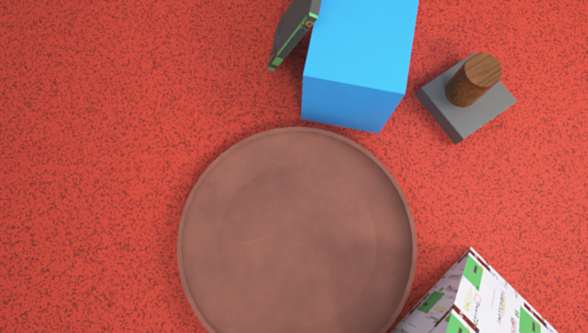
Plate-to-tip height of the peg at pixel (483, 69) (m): 0.04
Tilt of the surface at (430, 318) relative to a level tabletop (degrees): 90
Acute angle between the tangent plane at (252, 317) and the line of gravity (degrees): 75
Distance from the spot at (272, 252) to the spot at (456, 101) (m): 0.20
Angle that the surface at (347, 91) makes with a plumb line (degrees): 0
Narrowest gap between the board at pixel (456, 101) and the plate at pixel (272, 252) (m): 0.07
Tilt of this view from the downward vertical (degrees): 13
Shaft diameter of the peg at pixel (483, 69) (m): 0.03
